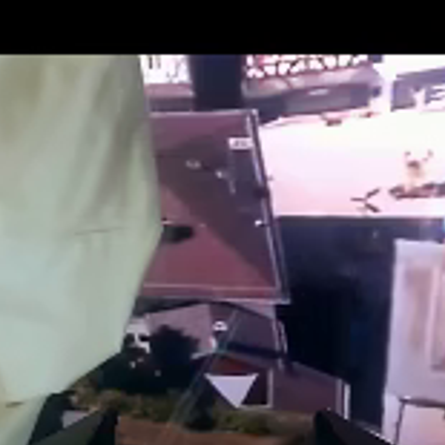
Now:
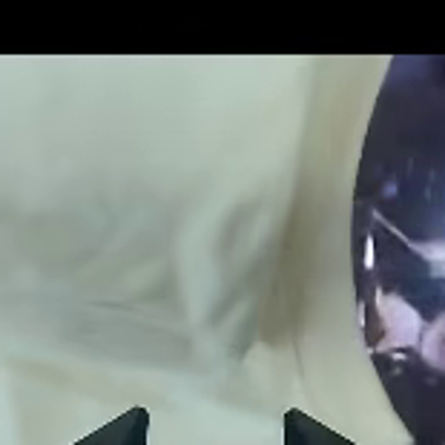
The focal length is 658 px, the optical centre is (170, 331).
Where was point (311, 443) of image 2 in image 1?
on the gripper
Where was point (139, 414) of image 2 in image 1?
on the gripper
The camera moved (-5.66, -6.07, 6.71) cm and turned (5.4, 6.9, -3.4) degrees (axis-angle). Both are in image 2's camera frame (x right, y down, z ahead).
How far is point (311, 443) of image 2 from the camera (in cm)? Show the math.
Match in image 1: it moves with the camera, so can't triangulate
Estimated depth ≈ 14.3 cm
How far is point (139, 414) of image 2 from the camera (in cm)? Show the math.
Match in image 1: it moves with the camera, so can't triangulate
Estimated depth ≈ 16.2 cm
